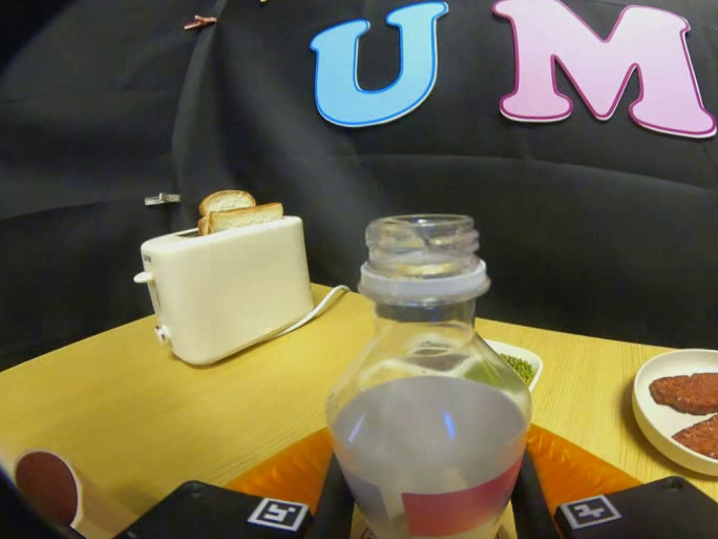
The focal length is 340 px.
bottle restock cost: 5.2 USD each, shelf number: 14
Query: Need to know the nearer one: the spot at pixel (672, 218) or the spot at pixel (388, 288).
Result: spot at pixel (388, 288)
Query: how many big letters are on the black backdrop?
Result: There are two big letters.
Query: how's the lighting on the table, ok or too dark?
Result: ok, well lit
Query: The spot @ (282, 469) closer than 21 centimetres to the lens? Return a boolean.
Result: True
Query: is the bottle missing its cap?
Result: Yes, the bottle's top is open.
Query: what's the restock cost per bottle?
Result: 5.2 USD
